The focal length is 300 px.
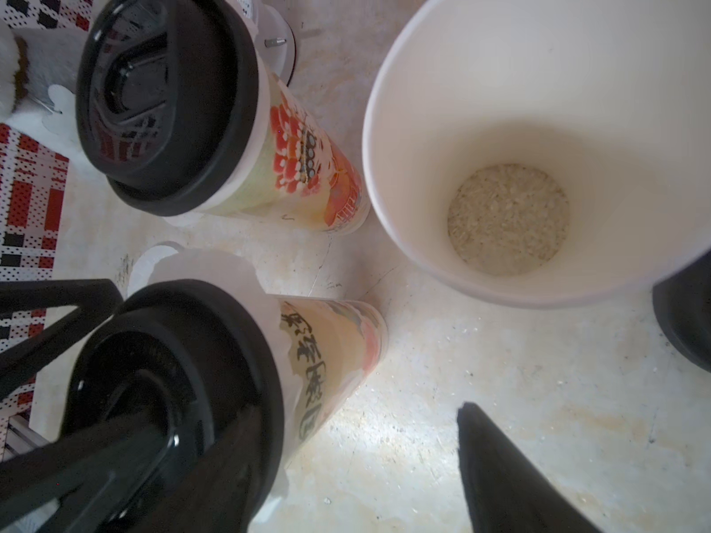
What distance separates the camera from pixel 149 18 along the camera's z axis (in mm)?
113

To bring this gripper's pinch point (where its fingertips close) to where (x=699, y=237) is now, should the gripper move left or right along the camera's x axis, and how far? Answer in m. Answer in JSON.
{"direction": "right", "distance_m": 0.072}

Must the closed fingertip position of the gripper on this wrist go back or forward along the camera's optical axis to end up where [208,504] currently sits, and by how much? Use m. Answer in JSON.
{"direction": "back", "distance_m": 0.031}

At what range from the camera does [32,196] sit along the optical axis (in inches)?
18.85

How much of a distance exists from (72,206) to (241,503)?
22.86 inches

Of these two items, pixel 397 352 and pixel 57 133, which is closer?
pixel 397 352

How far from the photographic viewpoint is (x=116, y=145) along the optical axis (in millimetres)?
117

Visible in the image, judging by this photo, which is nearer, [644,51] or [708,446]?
[644,51]

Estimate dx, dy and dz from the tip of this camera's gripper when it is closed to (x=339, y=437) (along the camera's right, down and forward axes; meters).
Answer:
(-0.015, 0.095, 0.177)

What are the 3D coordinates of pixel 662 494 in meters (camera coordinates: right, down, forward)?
(0.193, 0.133, 0.187)

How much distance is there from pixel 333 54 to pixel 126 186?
0.819 ft

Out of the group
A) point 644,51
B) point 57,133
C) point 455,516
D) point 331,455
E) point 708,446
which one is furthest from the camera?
point 57,133

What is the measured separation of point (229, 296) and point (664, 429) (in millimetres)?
268

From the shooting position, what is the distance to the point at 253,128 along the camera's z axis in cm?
11.9

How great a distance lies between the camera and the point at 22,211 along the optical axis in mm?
471

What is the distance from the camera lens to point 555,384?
8.33 inches

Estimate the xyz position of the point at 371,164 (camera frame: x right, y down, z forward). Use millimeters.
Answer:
(5, -28, 89)

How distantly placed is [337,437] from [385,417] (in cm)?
5.2

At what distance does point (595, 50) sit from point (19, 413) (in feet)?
2.608

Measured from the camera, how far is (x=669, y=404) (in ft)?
0.617

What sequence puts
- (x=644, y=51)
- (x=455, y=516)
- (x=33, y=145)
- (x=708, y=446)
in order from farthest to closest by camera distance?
(x=33, y=145), (x=455, y=516), (x=708, y=446), (x=644, y=51)

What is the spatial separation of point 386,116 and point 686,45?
7.4cm

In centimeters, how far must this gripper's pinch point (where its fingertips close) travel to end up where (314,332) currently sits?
5.0

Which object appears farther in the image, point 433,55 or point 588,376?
point 588,376

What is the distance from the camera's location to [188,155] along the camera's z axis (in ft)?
0.367

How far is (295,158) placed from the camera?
15.3cm

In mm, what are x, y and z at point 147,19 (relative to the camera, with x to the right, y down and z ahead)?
(-80, -88, 113)
